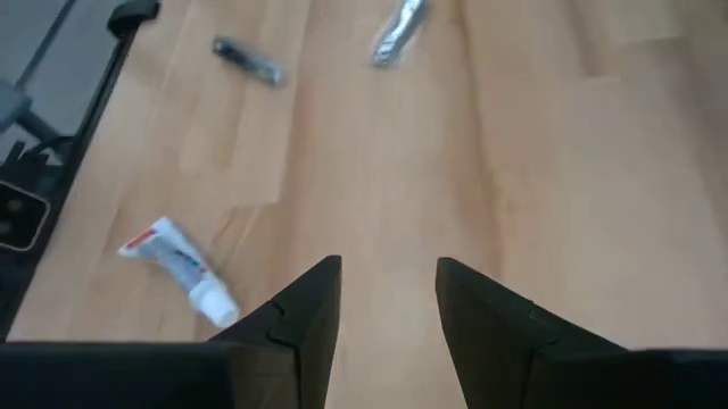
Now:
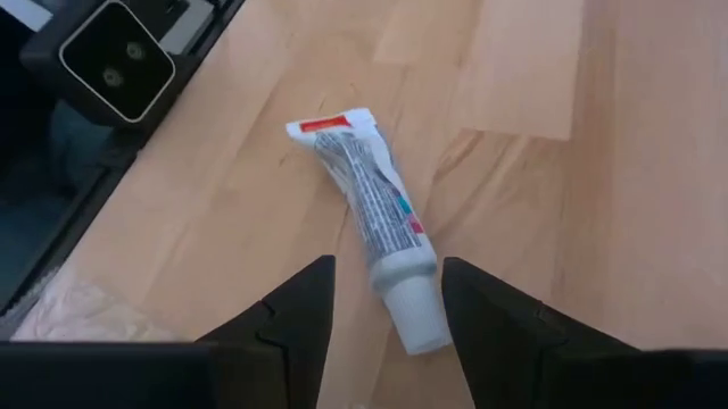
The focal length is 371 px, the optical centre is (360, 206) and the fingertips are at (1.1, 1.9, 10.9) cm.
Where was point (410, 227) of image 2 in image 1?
[199, 272]
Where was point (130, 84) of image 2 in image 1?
[16, 228]
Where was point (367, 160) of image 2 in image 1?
[169, 248]
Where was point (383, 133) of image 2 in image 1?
[180, 225]
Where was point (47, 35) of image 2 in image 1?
out of view
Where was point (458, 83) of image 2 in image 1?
[226, 177]
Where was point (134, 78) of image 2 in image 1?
[18, 223]
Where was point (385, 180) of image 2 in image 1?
[180, 254]
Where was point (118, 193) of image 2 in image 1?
[27, 298]
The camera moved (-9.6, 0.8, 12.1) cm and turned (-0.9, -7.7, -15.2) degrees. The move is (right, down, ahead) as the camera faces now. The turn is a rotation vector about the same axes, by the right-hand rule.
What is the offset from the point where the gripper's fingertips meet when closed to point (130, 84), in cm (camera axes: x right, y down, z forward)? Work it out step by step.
Match in image 1: (16, 228)
Lens distortion: small
With the camera's turn undone = (16, 228) rotated by (0.9, 7.7, 15.2) degrees = (104, 145)
Disparity in y = 145 - 84 = 61 px
Pixels from centre = 145 - 206 = -61 px
Depth = (focal length * move down - pixels from centre * move ahead) / disparity = (371 * 0.8 - (-61) * 12.1) / 61 = (296.8 - (-738.1)) / 61 = 1034.9 / 61 = 17.0 cm
Right of the camera: about -10.7 cm
Down from the camera: about -5.7 cm
Offset = (right, down, depth) - fingertips = (-10.7, -5.7, 17.0) - (1.1, 1.9, 10.9) = (-11.8, -7.6, 6.1) cm
Between the fingers? no
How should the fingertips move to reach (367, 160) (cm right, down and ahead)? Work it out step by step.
Match in image 1: (169, 248)
Lens distortion: small
With the camera's turn undone = (169, 248) rotated by (0.9, 7.7, 15.2) degrees = (225, 198)
Disparity in x = 225 - 367 = -142 px
Pixels from centre = 225 - 360 = -135 px
Depth = (focal length * move right - pixels from centre * move ahead) / disparity = (371 * (-9.6) - (-135) * 12.1) / (-142) = (-3561.6 - (-1633.5)) / (-142) = -1928.1 / (-142) = 13.6 cm
Right of the camera = (x - centre x) * depth / focal length = (367 - 360) * 13.6 / 371 = 0.3 cm
Down from the camera = (y - centre y) * depth / focal length = (160 - 206) * 13.6 / 371 = -1.7 cm
Offset = (right, down, depth) - fingertips = (0.3, -1.7, 13.6) - (1.1, 1.9, 10.9) = (-0.8, -3.6, 2.7) cm
Between the fingers? no
